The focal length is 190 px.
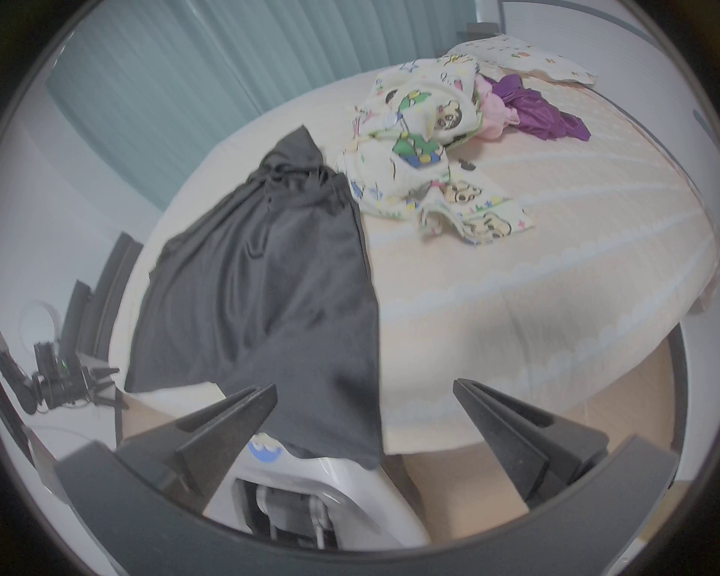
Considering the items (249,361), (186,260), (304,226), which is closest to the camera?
(249,361)

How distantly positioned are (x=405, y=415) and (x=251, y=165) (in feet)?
1.901

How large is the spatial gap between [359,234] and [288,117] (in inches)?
28.94

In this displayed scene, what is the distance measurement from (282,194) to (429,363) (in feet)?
0.905

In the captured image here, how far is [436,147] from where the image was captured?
15.7 cm

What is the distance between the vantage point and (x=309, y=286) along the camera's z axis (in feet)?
0.597

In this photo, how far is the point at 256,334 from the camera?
0.174 meters

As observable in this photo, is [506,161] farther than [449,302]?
Yes

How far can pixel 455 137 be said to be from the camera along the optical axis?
162 millimetres

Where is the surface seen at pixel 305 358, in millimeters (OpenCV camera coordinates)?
(-44, 56, 149)

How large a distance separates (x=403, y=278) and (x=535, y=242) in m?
0.128

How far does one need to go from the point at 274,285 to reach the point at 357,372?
121 millimetres

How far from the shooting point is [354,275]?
0.173 m

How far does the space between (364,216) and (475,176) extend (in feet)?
0.448

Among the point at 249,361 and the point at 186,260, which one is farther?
the point at 186,260

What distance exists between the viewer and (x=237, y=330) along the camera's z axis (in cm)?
18.5

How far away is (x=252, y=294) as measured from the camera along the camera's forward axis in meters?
0.199

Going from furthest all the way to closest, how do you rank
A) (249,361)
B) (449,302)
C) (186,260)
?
(186,260) > (249,361) > (449,302)

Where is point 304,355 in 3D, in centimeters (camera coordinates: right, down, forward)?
(-4.5, 5.5, 15.0)

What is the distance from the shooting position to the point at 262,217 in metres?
0.259

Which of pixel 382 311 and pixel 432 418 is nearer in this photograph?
pixel 432 418

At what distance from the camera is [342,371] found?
13.7cm

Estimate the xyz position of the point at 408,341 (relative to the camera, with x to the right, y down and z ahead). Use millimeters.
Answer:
(36, 39, 139)
